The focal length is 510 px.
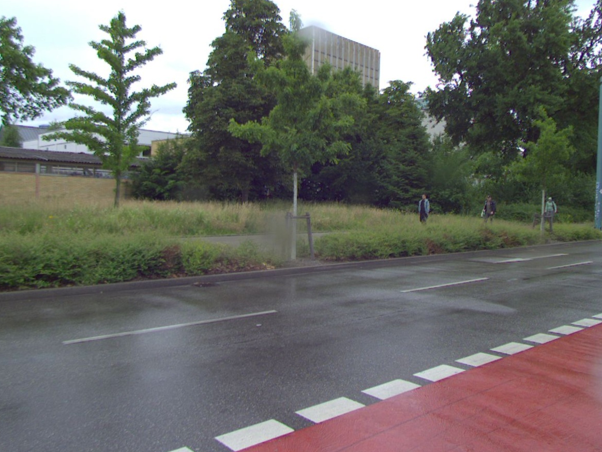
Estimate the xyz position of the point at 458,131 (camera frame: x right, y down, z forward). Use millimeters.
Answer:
(12458, -7169, 40658)

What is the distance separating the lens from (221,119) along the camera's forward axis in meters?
23.6

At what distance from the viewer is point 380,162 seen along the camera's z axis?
1459 inches

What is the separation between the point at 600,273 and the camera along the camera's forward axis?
12269mm

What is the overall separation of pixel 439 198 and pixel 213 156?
50.7ft

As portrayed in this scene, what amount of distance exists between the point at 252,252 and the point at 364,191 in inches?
939

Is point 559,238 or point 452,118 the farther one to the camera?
point 452,118

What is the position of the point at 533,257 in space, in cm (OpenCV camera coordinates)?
(715, 91, 1607)

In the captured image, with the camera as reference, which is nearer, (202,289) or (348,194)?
(202,289)

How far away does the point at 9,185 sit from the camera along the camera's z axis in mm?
26584

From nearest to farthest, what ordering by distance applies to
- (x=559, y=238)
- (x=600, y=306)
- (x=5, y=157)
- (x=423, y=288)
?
(x=600, y=306), (x=423, y=288), (x=559, y=238), (x=5, y=157)

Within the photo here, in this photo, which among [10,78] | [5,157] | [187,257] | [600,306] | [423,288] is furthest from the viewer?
[5,157]

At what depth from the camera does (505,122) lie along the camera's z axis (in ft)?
128

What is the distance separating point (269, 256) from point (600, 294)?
21.8 feet

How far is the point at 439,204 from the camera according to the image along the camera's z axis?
32.8m

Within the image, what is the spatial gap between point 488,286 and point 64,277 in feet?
25.7

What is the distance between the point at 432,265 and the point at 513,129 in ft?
97.5

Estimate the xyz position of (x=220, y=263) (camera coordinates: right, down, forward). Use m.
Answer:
(-1.74, 0.77, 11.07)

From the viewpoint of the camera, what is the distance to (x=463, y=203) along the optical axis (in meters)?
32.3

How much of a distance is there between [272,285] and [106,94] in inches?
521

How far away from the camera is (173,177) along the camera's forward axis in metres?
31.8

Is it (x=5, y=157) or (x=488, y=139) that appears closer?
(x=5, y=157)

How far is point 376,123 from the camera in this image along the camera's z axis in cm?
4227
